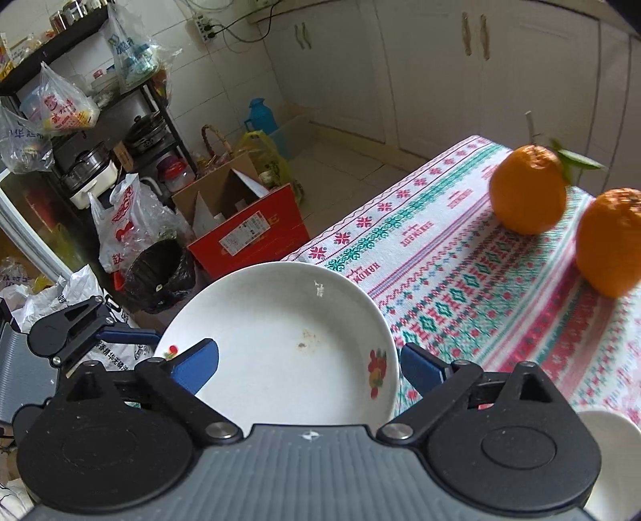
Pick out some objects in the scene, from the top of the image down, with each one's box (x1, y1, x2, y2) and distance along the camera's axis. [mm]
1. white cabinet: [265, 0, 384, 141], 1093 mm
2. white cabinet: [375, 0, 481, 158], 733 mm
3. blue plastic jug: [244, 98, 278, 135], 1376 mm
4. cooking pot: [124, 112, 168, 156], 1099 mm
5. yellow plastic bag: [234, 131, 304, 204], 1154 mm
6. cooking pot: [63, 142, 110, 192], 896 mm
7. orange fruit: [489, 145, 567, 235], 190 mm
8. red cardboard box: [173, 154, 310, 280], 769 mm
9. white plastic bag: [88, 174, 193, 273], 973 mm
10. white bowl: [156, 262, 399, 435], 211 mm
11. white plastic bag: [12, 265, 153, 371], 607 mm

